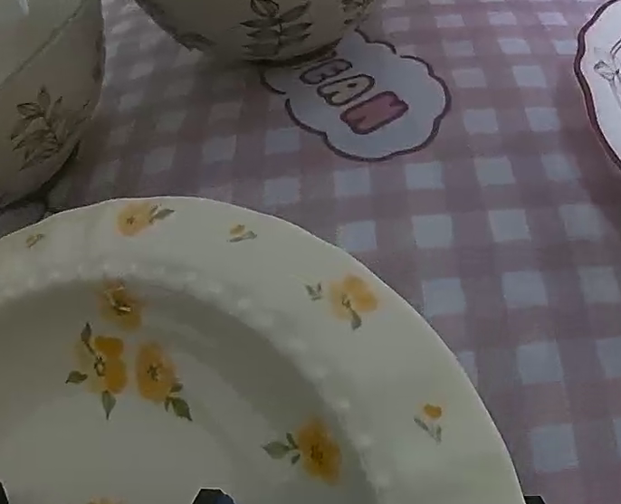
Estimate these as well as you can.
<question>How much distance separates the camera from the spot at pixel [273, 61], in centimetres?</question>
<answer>23.6 cm</answer>
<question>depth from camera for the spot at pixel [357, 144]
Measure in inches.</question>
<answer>7.8 in</answer>
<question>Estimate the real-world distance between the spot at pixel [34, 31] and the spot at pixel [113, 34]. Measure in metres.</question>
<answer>0.077 m</answer>
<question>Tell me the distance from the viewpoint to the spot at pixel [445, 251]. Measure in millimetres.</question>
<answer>167 mm</answer>
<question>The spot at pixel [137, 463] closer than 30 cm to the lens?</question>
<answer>yes</answer>
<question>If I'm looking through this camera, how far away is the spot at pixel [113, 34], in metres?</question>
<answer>0.284 m</answer>
